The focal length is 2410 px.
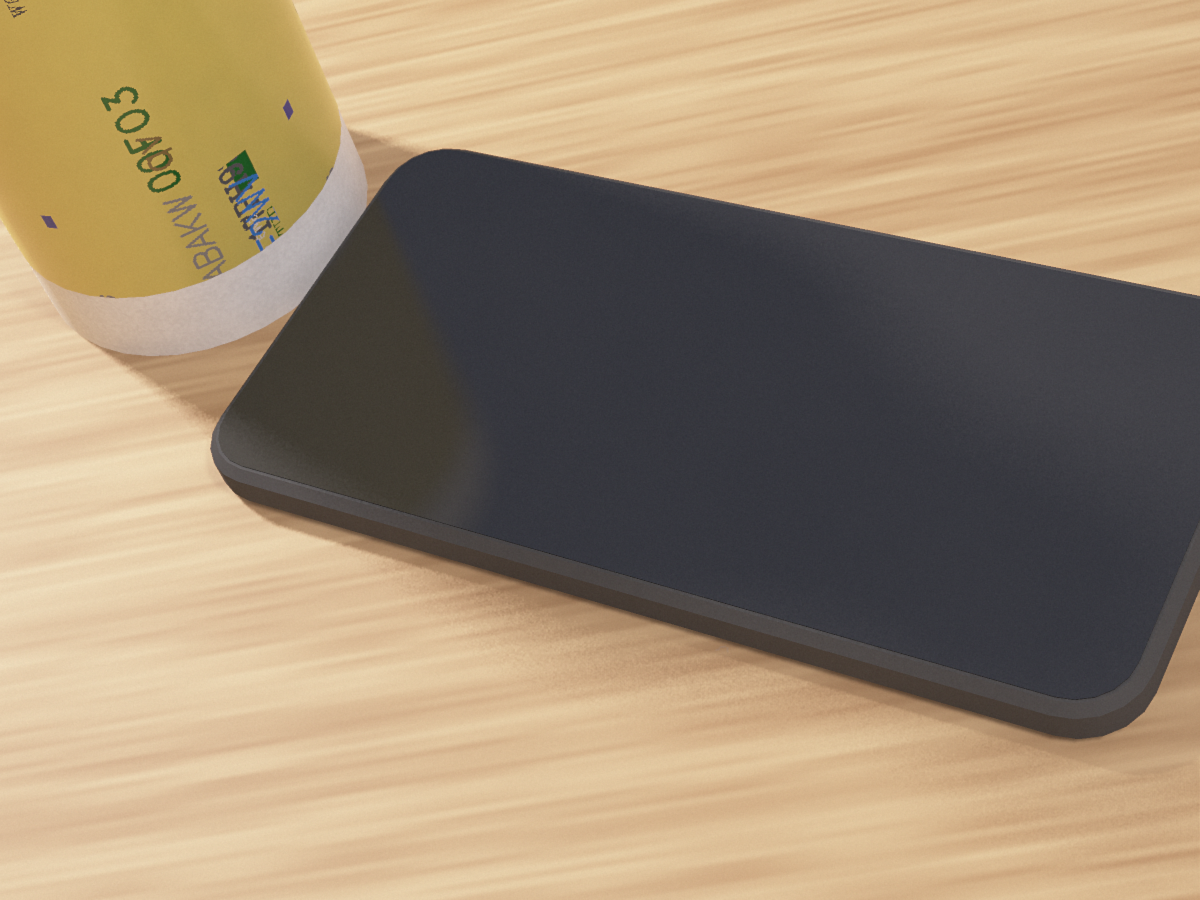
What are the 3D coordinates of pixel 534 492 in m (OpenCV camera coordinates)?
(-0.010, 0.006, 0.361)

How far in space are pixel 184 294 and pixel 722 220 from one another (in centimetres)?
9.0

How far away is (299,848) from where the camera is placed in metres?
0.34

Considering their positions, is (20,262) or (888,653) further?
(20,262)

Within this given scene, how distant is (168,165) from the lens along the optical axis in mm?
379

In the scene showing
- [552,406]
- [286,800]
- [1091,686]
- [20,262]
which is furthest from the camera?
[20,262]

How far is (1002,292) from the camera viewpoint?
0.36 m

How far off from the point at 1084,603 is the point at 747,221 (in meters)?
0.09

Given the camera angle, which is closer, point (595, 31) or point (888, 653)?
point (888, 653)

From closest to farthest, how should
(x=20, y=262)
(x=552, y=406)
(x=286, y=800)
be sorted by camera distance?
(x=286, y=800)
(x=552, y=406)
(x=20, y=262)

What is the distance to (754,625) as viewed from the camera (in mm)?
338

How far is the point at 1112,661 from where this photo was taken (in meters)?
0.32

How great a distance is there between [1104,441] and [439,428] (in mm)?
102

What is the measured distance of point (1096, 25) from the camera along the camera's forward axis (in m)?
0.41

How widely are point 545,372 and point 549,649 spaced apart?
48mm

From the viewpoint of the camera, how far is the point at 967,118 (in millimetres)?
401

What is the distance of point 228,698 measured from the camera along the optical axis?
361 millimetres

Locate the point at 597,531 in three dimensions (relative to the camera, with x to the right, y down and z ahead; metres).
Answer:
(0.000, 0.012, 0.354)

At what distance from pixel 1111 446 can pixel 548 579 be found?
8.4 cm

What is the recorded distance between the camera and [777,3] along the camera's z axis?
43.0 centimetres

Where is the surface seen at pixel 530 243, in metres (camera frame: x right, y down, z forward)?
(-0.011, -0.034, 0.395)

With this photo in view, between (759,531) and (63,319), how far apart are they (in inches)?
5.65

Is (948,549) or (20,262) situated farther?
(20,262)
